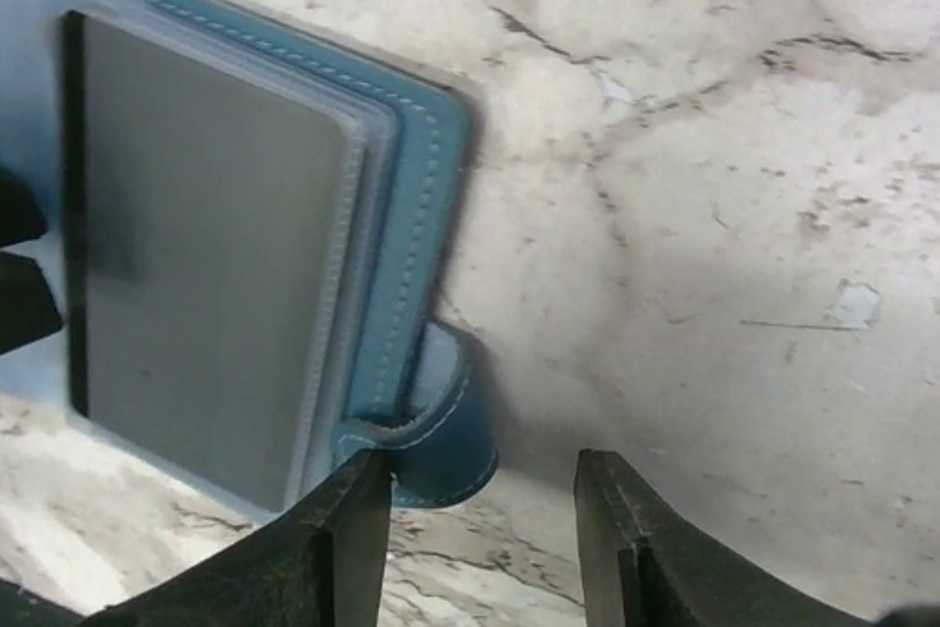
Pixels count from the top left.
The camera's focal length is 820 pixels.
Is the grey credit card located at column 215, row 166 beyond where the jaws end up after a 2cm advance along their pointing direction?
yes

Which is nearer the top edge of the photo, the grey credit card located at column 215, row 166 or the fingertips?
the grey credit card located at column 215, row 166

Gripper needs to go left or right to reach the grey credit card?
left

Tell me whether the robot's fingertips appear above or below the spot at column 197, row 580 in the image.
above

